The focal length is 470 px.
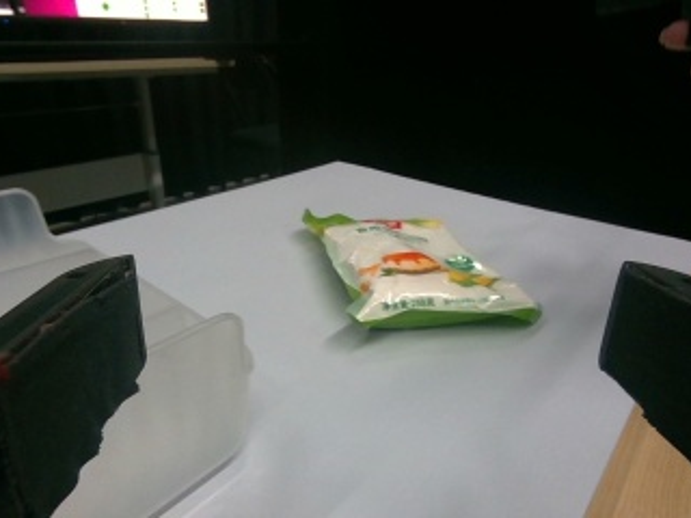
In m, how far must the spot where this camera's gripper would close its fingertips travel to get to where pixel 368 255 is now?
0.265

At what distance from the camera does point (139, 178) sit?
1810 mm

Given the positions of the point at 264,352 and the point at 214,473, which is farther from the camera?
the point at 264,352

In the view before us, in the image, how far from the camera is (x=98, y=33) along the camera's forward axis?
1.486 meters

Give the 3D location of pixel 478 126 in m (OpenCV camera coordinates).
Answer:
(0.264, -0.265, 0.941)

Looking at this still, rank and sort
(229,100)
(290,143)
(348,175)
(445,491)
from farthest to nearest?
1. (229,100)
2. (290,143)
3. (348,175)
4. (445,491)

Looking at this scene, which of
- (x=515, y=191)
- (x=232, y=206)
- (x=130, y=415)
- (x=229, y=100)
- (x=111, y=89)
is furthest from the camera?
(x=229, y=100)

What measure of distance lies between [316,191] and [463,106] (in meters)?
0.475

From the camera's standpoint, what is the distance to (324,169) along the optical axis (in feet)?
2.435

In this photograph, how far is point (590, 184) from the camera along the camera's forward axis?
80.9 cm

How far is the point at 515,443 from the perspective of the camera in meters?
0.251

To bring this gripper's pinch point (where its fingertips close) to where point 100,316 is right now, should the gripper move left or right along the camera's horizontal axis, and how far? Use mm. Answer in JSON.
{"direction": "left", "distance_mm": 43}

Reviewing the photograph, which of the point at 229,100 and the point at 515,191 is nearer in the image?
the point at 515,191

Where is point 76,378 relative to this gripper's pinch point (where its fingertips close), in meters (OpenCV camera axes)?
(-0.043, 0.009, -0.050)

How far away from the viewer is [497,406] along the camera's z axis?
275 mm

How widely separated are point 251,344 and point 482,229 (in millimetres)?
318

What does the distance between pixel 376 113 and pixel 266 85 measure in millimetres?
1238

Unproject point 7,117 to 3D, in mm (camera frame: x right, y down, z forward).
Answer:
(-1183, -496, 1586)

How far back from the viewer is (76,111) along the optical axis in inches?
68.47

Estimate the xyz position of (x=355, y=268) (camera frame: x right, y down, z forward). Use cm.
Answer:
(0.7, 0.7, 36.4)

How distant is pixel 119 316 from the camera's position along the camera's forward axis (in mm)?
75

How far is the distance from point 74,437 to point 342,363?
24.8cm

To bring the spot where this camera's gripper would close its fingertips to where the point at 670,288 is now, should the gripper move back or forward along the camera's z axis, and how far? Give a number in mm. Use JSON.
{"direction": "back", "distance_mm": 36}

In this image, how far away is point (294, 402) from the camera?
271 millimetres

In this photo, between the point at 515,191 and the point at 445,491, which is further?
the point at 515,191

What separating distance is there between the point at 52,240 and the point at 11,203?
0.035 metres

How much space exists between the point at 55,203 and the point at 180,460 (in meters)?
1.749
